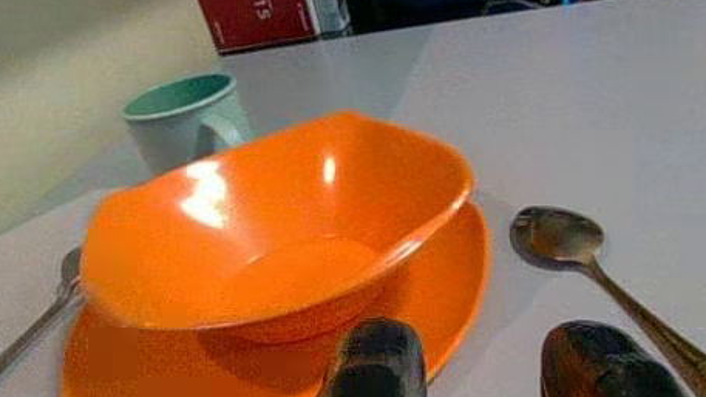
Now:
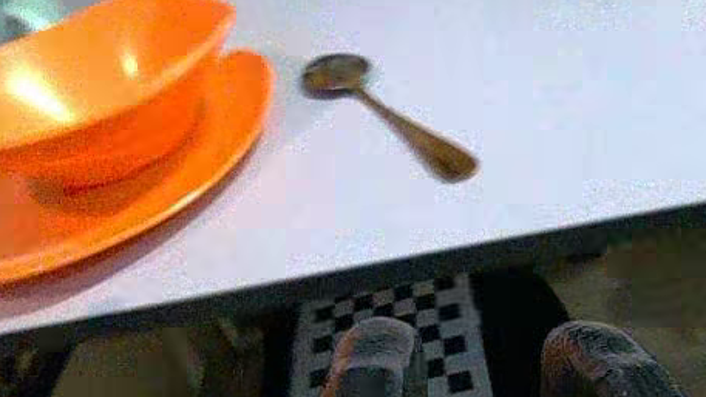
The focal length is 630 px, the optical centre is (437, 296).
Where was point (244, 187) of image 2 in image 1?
[456, 387]
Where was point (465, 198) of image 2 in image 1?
out of view
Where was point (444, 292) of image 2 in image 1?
out of view
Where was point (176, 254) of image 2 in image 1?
out of view
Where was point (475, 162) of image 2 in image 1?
out of view
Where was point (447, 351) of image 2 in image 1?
out of view
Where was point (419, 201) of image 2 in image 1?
out of view
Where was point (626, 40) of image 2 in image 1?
out of view
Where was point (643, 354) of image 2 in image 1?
on the gripper
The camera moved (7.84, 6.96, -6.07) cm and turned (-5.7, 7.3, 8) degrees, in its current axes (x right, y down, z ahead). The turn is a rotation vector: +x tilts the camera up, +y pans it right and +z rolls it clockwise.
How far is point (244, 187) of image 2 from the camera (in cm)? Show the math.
Same point in image 1: (456, 387)
Lens distortion: small
Corrected for the turn = (456, 387) rotated by (5.7, -7.3, -8) degrees = (384, 326)
Disparity in x = 384 - 244 = 140 px
Pixels from centre = 384 - 437 = -53 px
Depth = (focal length * move right - pixels from centre * move ahead) / disparity = (630 * 7.84 - (-53) * (-6.07)) / 140 = (4939.2 - 321.71) / 140 = 4617.49 / 140 = 33.0 cm
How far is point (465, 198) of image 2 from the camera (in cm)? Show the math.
Same point in image 1: out of view, so can't triangulate
Depth by eye ~ 28.6 cm
